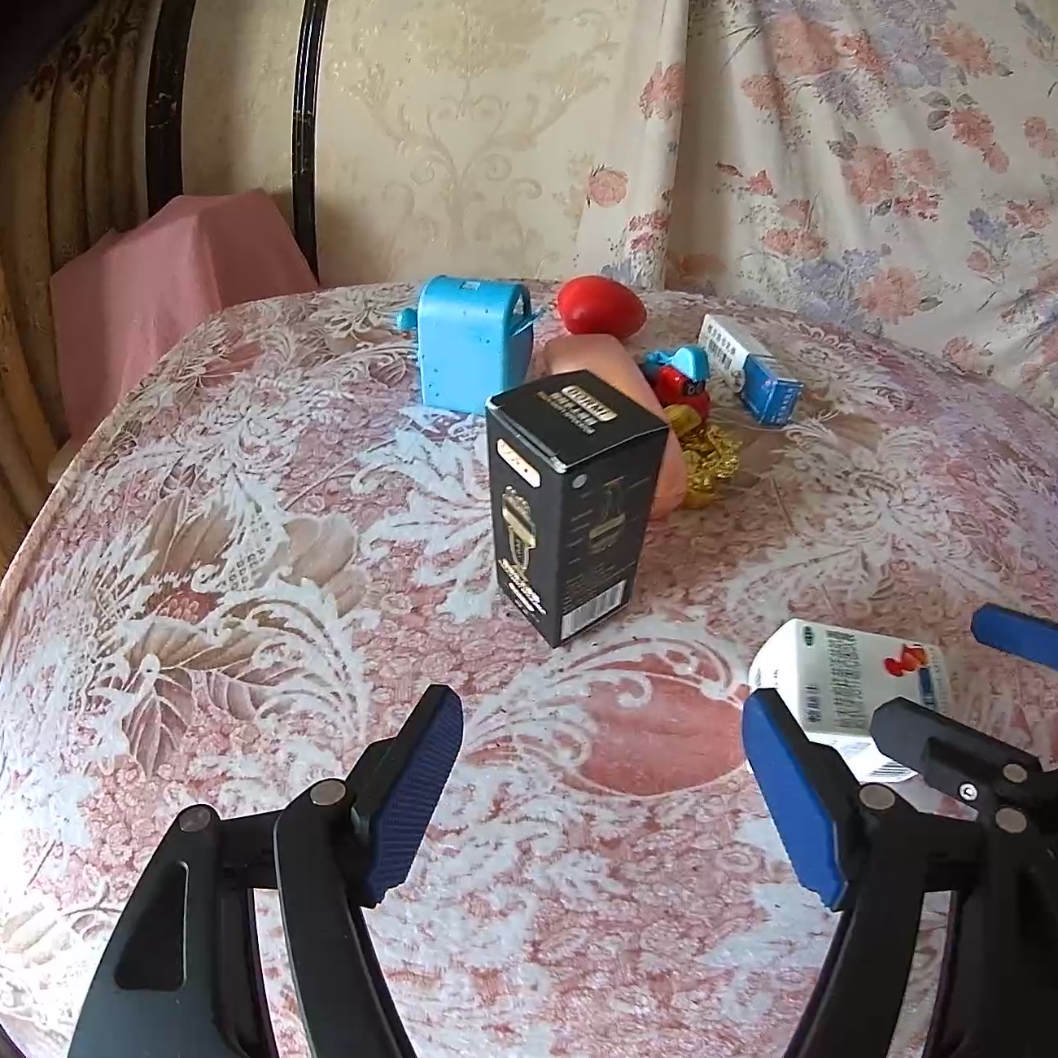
[request] What's the camera depth reading for the round table @ 200,530?
[reply] 191mm
[request] What's the camera depth reading for the black box @ 572,505?
[reply] 129mm
[request] What's the camera depth reading for the red ball @ 599,305?
[reply] 322mm
[request] What's the camera depth reading for the blue sharpener @ 469,343?
[reply] 236mm
[request] Would you say the black box @ 572,505 is wider than 30mm? Reply YES or NO.
[reply] YES
